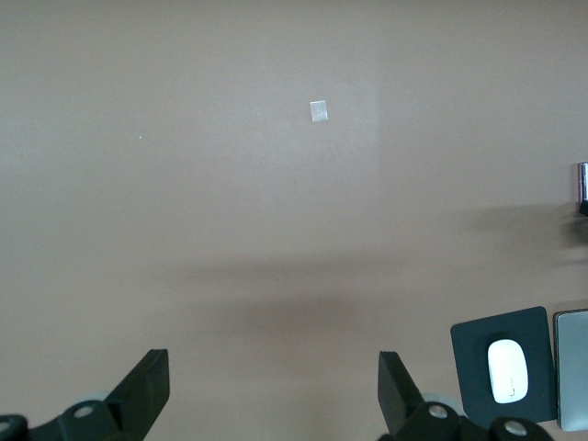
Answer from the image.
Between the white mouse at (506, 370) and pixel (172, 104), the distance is 680 mm.
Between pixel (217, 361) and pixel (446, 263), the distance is 411 mm.
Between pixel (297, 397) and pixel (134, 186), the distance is 438 mm.
